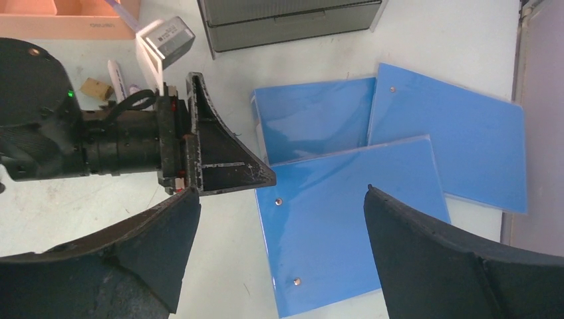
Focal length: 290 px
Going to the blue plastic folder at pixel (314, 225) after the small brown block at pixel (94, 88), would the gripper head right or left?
right
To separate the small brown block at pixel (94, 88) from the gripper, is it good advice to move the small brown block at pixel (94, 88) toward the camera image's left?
yes
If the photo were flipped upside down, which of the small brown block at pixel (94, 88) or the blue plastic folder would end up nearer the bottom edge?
the small brown block
